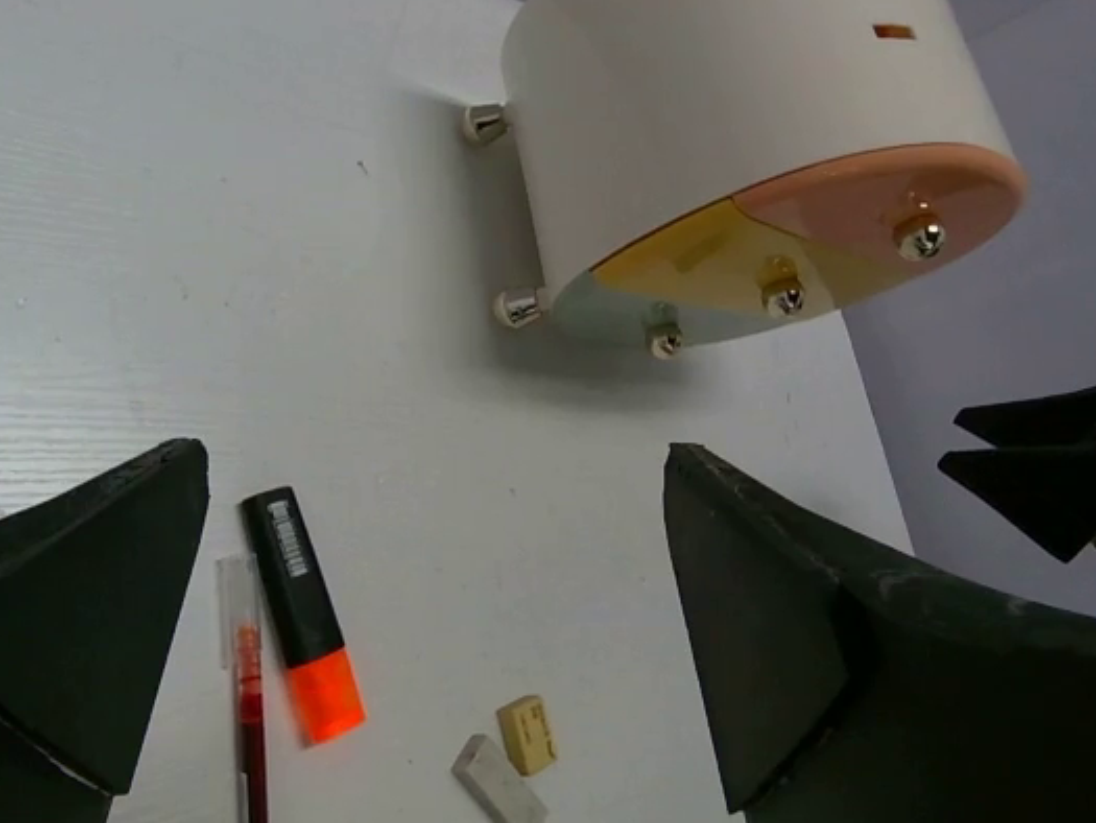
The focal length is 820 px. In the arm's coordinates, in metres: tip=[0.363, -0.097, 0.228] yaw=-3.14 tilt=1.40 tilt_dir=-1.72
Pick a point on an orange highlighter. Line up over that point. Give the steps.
Orange highlighter: pixel (324, 698)
Spot straight below the gripper: (63, 612)
Error right in the image ≈ 0.104 m
Error up in the image ≈ -0.024 m
Image right, in the arm's axes = (cos(yaw), sin(yaw)) = (cos(-3.14), sin(-3.14)) = (-1.000, -0.002)
Image up, in the arm's axes = (-sin(yaw), cos(yaw)) = (0.002, -1.000)
Move = error right × image right + error up × image up = 0.104 × (-1.000, -0.002) + (-0.024) × (0.002, -1.000) = (-0.104, 0.024) m
Goal = tip + move = (0.363, -0.097) + (-0.104, 0.024) = (0.259, -0.073) m
Length of the move = √((-0.104)² + 0.024²) = 0.107 m
Lined up before moving (within 0.02 m)? 0.107 ≥ 0.02, so no
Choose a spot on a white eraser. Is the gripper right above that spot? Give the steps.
White eraser: pixel (483, 767)
Spot straight below the gripper: (63, 612)
Error right in the image ≈ 0.195 m
Error up in the image ≈ -0.048 m
Image right, in the arm's axes = (cos(yaw), sin(yaw)) = (cos(-3.14), sin(-3.14)) = (-1.000, -0.002)
Image up, in the arm's axes = (-sin(yaw), cos(yaw)) = (0.002, -1.000)
Move = error right × image right + error up × image up = 0.195 × (-1.000, -0.002) + (-0.048) × (0.002, -1.000) = (-0.195, 0.048) m
Goal = tip + move = (0.363, -0.097) + (-0.195, 0.048) = (0.168, -0.049) m
Length of the move = √((-0.195)² + 0.048²) = 0.201 m
Lined up (within 0.02 m)? 0.201 ≥ 0.02, so no
